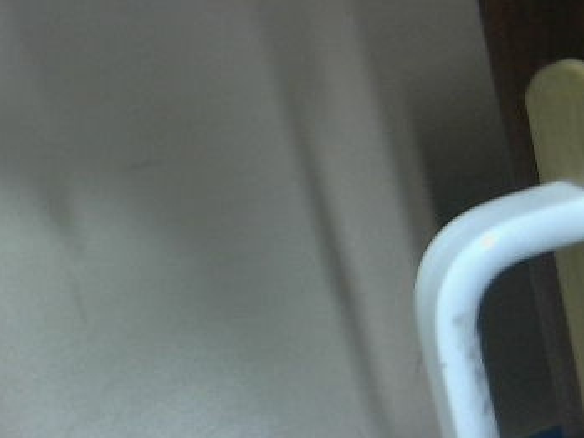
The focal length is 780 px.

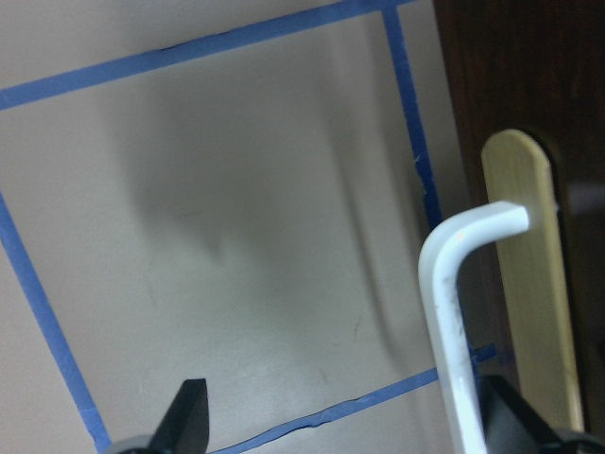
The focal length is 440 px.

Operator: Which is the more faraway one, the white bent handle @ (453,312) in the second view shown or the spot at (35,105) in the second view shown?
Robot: The spot at (35,105) in the second view shown
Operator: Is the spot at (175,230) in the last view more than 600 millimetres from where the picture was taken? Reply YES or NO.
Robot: NO
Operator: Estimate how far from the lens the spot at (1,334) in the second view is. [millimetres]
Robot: 248 millimetres
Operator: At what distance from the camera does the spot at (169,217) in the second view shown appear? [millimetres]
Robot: 254 millimetres
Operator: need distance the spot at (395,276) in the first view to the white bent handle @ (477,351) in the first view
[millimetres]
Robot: 149 millimetres
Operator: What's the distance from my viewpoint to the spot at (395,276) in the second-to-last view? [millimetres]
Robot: 293 millimetres
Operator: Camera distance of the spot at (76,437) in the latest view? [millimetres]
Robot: 266 millimetres
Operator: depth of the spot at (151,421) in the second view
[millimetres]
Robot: 273 millimetres
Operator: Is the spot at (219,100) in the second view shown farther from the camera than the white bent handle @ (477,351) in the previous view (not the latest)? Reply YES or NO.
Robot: YES
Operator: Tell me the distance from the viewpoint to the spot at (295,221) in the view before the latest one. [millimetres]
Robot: 280 millimetres
